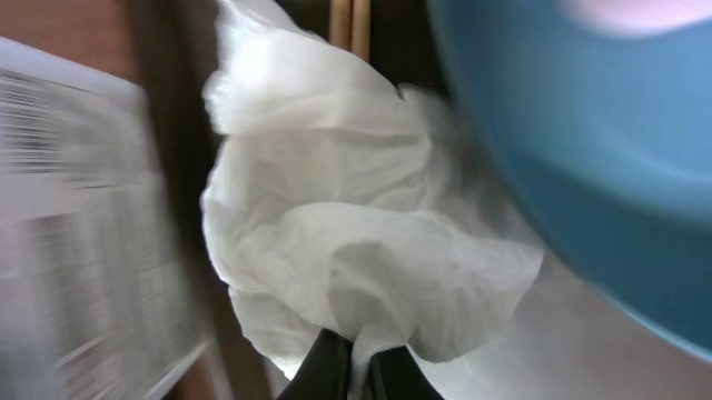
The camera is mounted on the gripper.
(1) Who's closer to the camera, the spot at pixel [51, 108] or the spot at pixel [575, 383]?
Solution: The spot at pixel [51, 108].
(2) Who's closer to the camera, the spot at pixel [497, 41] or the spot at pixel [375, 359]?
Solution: The spot at pixel [375, 359].
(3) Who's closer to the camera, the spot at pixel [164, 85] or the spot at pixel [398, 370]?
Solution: The spot at pixel [398, 370].
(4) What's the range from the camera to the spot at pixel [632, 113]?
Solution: About 10.5 centimeters.
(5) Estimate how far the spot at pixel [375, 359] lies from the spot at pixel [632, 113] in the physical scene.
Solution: About 10.2 centimeters.
